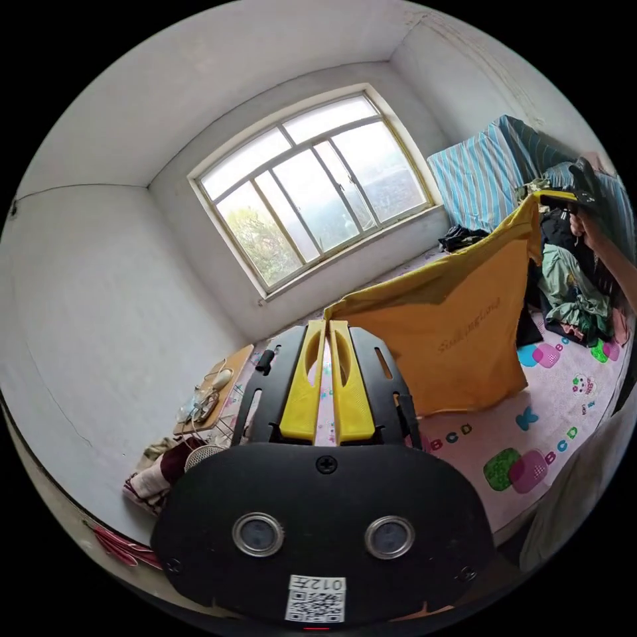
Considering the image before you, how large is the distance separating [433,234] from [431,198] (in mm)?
491

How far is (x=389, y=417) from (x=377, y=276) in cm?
205.7

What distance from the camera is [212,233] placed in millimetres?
1811

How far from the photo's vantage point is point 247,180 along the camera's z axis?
1.708 m

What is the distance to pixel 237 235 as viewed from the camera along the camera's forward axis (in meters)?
1.995

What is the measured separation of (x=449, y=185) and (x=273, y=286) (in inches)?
88.11

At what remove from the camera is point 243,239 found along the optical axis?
79.60 inches

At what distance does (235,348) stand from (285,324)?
72.2 centimetres

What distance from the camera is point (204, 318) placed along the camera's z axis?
1.936 m

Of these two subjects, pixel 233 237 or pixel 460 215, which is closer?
pixel 460 215

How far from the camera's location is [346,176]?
1.689 meters

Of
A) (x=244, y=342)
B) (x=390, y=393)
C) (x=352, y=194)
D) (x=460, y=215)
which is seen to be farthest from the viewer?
(x=244, y=342)

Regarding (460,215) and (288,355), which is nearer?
(288,355)

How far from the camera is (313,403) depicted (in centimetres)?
7.2

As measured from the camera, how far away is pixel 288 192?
5.873 feet

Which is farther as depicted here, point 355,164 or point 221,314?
point 221,314

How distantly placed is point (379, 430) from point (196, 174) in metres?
2.835

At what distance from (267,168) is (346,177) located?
35.63 inches

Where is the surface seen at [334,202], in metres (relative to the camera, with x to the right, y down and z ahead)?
(0.136, -1.347, 1.833)

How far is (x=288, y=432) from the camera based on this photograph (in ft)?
0.201

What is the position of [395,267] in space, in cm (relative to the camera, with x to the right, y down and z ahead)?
(80.5, -61.3, 189.0)

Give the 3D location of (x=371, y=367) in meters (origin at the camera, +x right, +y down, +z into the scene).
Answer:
(0.024, 0.022, 0.087)

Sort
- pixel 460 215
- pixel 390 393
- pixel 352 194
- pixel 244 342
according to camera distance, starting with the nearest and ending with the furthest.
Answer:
pixel 390 393 < pixel 460 215 < pixel 352 194 < pixel 244 342
